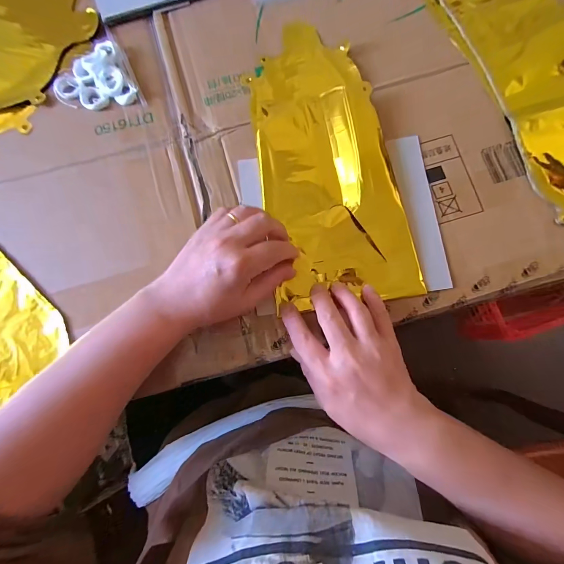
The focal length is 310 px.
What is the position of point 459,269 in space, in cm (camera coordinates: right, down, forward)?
(17.7, -1.2, 31.1)

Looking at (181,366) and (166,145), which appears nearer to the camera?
(181,366)

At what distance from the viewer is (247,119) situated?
0.34 metres

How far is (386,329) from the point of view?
0.882 ft

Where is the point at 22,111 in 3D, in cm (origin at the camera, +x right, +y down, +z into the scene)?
(-29.0, -19.1, 34.9)

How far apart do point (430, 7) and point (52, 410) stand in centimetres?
55.0

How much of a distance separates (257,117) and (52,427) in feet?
1.08

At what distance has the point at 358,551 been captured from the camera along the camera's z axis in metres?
0.20

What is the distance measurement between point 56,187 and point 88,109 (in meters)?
0.10

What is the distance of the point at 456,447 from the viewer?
254 millimetres

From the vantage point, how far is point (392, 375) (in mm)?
250

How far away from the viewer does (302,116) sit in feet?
1.08

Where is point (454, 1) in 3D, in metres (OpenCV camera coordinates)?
(0.201, -0.328, 0.364)

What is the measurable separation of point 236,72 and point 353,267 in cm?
25.6

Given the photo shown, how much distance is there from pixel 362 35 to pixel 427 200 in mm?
213

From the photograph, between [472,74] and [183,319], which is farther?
[472,74]

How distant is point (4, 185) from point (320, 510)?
426 millimetres

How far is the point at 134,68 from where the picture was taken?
14.06 inches

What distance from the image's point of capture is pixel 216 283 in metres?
0.24

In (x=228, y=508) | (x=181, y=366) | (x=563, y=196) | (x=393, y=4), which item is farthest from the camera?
(x=393, y=4)

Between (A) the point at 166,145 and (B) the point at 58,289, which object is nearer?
(B) the point at 58,289

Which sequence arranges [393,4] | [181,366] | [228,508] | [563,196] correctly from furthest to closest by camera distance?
[393,4]
[563,196]
[181,366]
[228,508]

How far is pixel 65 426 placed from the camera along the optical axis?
223mm
